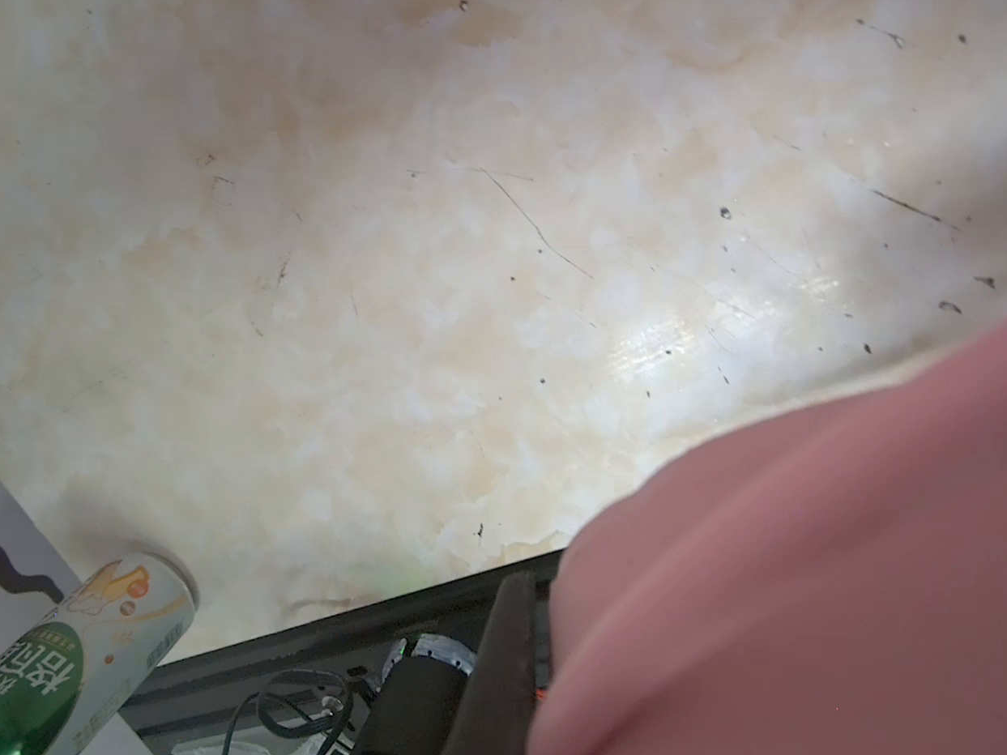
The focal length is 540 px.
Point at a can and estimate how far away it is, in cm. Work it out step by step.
Position in the image: (26, 714)
Opposite edges: (15, 642), (101, 727)
Span in the image = sqrt((101 - 15)**2 + (727 - 642)**2) = 121 px
Physical span ~ 6.2 cm
Distance from the camera = focal length * physical span / span in the image = 540 * 6.2 / 121 = 27.7 cm
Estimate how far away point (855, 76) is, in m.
0.188
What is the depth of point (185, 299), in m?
0.283
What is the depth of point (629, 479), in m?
0.261
